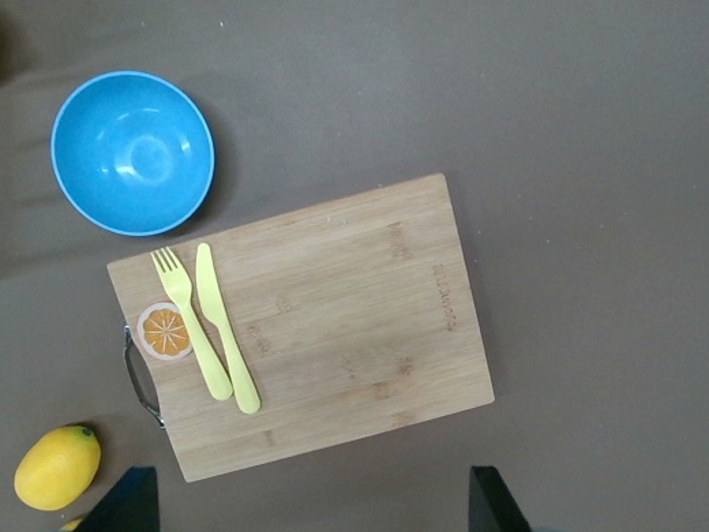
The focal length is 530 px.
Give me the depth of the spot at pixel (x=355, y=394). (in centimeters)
52.5 cm
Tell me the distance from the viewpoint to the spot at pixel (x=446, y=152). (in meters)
0.505 m
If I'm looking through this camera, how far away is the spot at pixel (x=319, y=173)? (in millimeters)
502 mm
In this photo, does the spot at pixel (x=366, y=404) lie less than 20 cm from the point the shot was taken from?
no
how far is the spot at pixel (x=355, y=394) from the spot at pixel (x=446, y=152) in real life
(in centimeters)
25.3 cm
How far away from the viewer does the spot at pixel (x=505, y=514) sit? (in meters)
0.121 m
